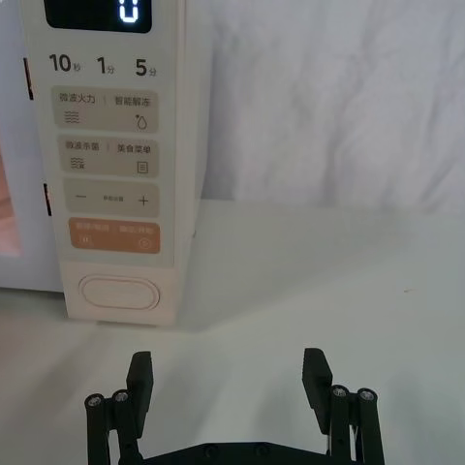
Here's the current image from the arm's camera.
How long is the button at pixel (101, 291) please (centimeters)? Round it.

6 centimeters.

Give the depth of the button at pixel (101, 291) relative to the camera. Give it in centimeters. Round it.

27 centimeters.

